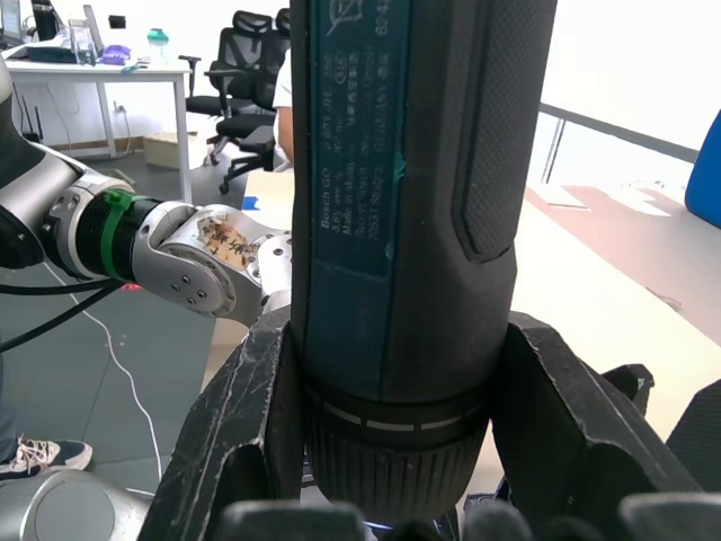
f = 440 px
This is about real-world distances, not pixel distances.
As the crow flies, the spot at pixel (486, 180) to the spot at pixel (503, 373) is 1.5 in.
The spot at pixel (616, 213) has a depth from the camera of 24.5 in.
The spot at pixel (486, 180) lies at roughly 2.4 in from the camera.
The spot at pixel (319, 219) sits 2.5 in from the camera.
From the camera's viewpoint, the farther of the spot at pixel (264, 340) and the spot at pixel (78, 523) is the spot at pixel (78, 523).
